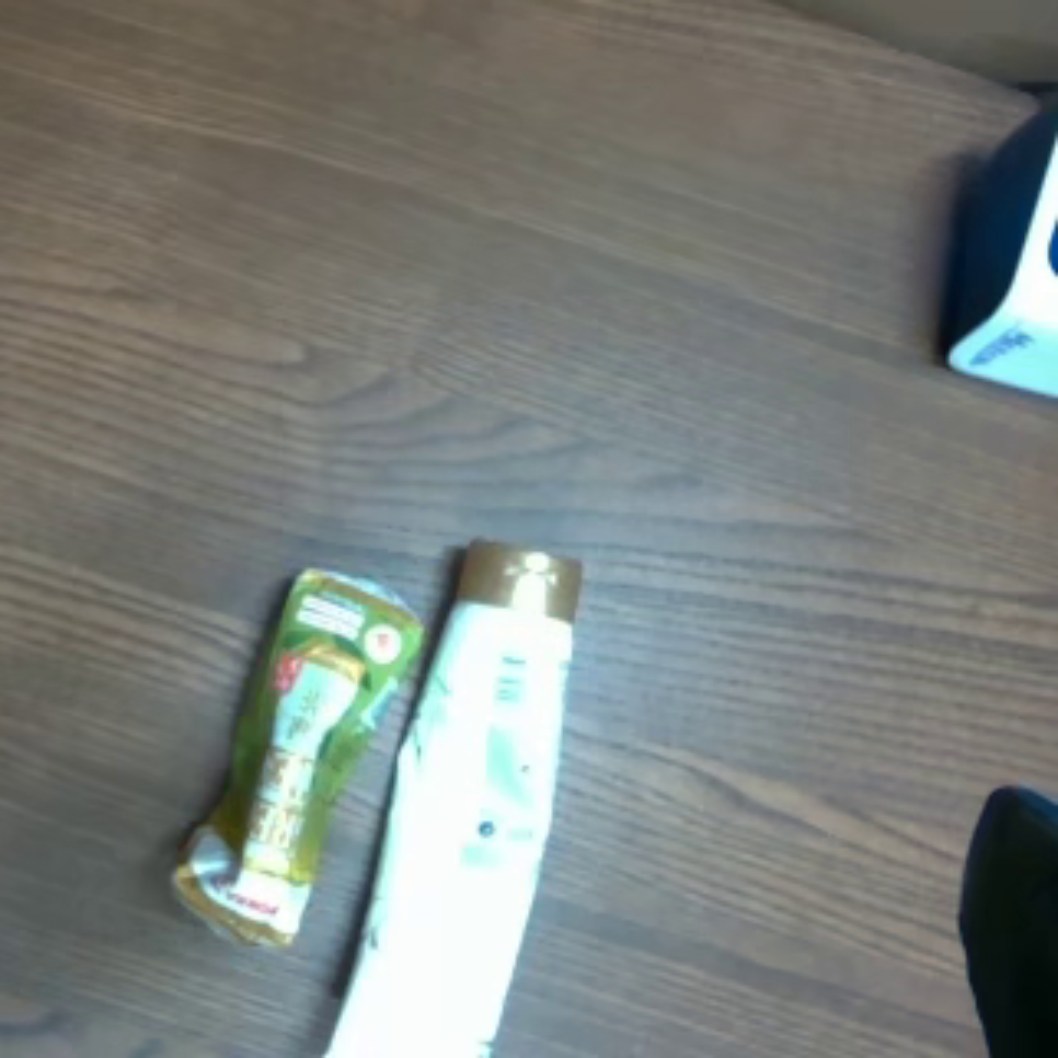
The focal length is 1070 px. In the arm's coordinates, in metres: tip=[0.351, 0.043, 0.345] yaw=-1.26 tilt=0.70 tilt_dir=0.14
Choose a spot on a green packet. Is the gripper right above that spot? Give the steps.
Green packet: at (346, 642)
Where the gripper would land: (273, 756)
Offset right in the picture: about 0.026 m
Offset up in the picture: about 0.041 m
Picture right, in the arm's axes = (cos(yaw), sin(yaw)) = (cos(-1.26), sin(-1.26)) = (0.306, -0.952)
Picture up, in the arm's axes = (-sin(yaw), cos(yaw)) = (0.952, 0.306)
Move = offset right * picture right + offset up * picture up = 0.026 * (0.306, -0.952) + 0.041 * (0.952, 0.306) = (0.047, -0.012) m
New position = tip + move = (0.351, 0.043) + (0.047, -0.012) = (0.398, 0.031) m
Length of the move = sqrt(0.047^2 + (-0.012)^2) = 0.049 m
Lined up (within 0.02 m)? 0.049 >= 0.02, so no
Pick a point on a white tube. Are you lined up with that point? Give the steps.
White tube: at (471, 806)
Where the gripper would land: (273, 756)
Offset right in the picture: about 0.076 m
Offset up in the picture: about -0.019 m
Picture right, in the arm's axes = (cos(yaw), sin(yaw)) = (cos(-1.26), sin(-1.26)) = (0.306, -0.952)
Picture up, in the arm's axes = (-sin(yaw), cos(yaw)) = (0.952, 0.306)
Move = offset right * picture right + offset up * picture up = 0.076 * (0.306, -0.952) + (-0.019) * (0.952, 0.306) = (0.005, -0.078) m
New position = tip + move = (0.351, 0.043) + (0.005, -0.078) = (0.356, -0.035) m
Length of the move = sqrt(0.005^2 + (-0.078)^2) = 0.078 m
Lined up (within 0.02 m)? 0.078 >= 0.02, so no
